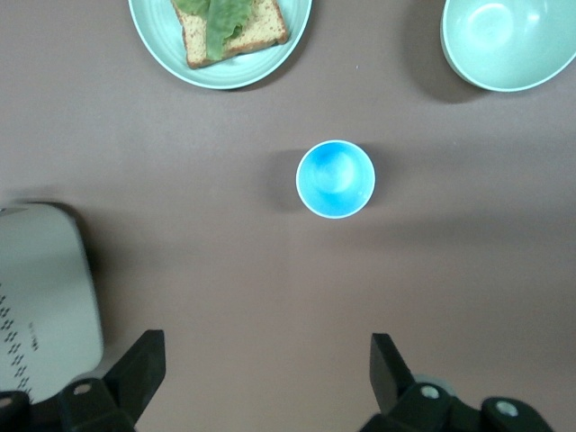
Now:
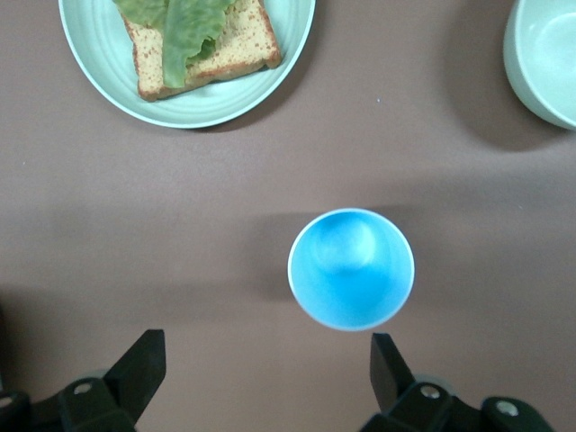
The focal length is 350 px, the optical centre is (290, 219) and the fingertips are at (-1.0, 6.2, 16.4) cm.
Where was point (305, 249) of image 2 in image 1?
[306, 173]
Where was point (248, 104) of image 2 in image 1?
[266, 71]
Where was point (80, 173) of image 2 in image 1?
[142, 123]
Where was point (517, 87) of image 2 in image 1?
[447, 58]
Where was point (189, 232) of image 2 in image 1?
[222, 165]
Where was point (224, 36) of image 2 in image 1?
[248, 21]
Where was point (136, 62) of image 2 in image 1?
[184, 40]
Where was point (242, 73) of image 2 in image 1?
[260, 48]
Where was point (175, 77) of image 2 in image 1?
[215, 52]
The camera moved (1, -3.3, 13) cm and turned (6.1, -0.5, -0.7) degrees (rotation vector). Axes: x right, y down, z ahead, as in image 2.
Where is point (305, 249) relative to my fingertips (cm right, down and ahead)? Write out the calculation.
Match in image 1: (306, 173)
Lens distortion: small
Corrected for the turn = (306, 173) rotated by (-6.1, 0.5, 0.7) degrees = (309, 211)
Shift in y = 211 - 249 = -38 px
Pixels from centre = 211 - 219 = -8 px
Depth = (focal length × move down - pixels from centre × move ahead) / shift = (350 × (-3.3) - (-8) × 13) / (-38) = (-1155 - (-104)) / (-38) = -1051 / (-38) = 27.7 cm
Right of the camera = (x - centre x) × depth / focal length = (305 - 290) × 27.7 / 350 = 1.2 cm
Down from the camera = (y - centre y) × depth / focal length = (249 - 219) × 27.7 / 350 = 2.4 cm
From the fingertips = (right, down, depth) - fingertips = (1.2, 2.4, 27.7) - (-1.0, 6.2, 16.4) = (2.2, -3.8, 11.3) cm
If I closed now, would that point be between the fingertips? no
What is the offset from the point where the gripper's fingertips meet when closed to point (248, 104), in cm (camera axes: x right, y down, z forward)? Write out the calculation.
Match in image 1: (266, 71)
Lens distortion: small
Corrected for the turn = (266, 71) rotated by (-6.1, 0.5, 0.7) degrees = (271, 113)
Shift in x = 271 - 248 = 23 px
Pixels from centre = 271 - 290 = -19 px
Depth = (focal length × move right - pixels from centre × move ahead) / shift = (350 × 1 - (-19) × 13) / 23 = (350 - (-247)) / 23 = 597 / 23 = 26.0 cm
Right of the camera = (x - centre x) × depth / focal length = (248 - 290) × 26.0 / 350 = -3.1 cm
Down from the camera = (y - centre y) × depth / focal length = (104 - 219) × 26.0 / 350 = -8.5 cm
From the fingertips = (right, down, depth) - fingertips = (-3.1, -8.5, 26.0) - (-1.0, 6.2, 16.4) = (-2.1, -14.7, 9.6) cm
If I closed now, would that point be between the fingertips? no
